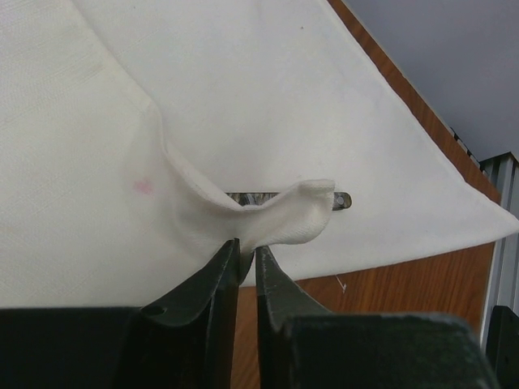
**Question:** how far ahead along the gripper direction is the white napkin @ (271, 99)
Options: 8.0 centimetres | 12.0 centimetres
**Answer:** 12.0 centimetres

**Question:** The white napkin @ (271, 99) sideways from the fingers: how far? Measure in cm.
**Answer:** 1.4 centimetres right

